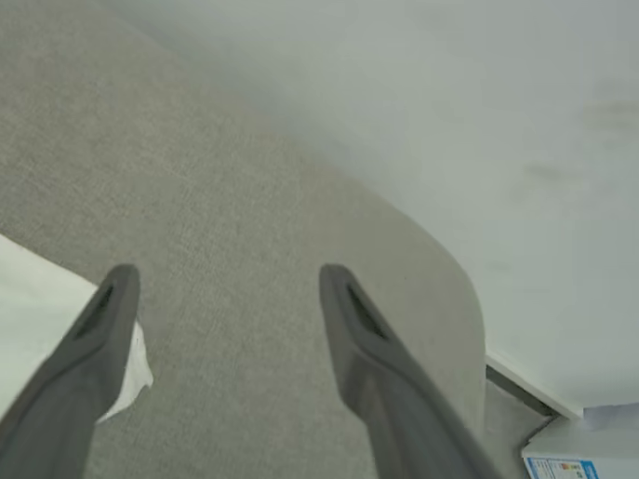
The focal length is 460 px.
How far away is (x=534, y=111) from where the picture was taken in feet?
1.58

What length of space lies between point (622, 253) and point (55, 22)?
2.068ft

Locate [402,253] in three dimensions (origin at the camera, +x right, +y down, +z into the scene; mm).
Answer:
(66, 11, 394)

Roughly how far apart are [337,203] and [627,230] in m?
0.38

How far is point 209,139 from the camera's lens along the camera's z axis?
0.31 m

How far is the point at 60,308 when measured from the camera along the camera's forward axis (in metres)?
0.19

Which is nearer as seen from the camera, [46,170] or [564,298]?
[46,170]

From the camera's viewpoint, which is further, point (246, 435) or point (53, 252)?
point (246, 435)

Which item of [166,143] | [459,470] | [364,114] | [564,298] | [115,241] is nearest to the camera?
[459,470]

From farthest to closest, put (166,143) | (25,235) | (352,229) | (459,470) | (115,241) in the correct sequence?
(352,229) → (166,143) → (115,241) → (25,235) → (459,470)

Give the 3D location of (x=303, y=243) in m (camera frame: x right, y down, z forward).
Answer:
(-0.012, 0.002, 0.325)

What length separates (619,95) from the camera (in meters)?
0.45

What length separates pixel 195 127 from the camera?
1.013ft

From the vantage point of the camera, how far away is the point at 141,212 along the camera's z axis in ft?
0.83

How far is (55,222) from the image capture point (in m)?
0.22

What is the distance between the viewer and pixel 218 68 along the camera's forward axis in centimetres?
51.6

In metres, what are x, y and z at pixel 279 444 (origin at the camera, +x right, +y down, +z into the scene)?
(-0.022, 0.117, 0.257)

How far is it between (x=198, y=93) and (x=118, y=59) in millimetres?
61

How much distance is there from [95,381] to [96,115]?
232 mm

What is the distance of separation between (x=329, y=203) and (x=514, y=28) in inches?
8.93

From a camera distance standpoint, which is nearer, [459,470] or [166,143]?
[459,470]

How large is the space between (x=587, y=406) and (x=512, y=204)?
1.727 feet

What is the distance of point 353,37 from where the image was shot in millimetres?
459
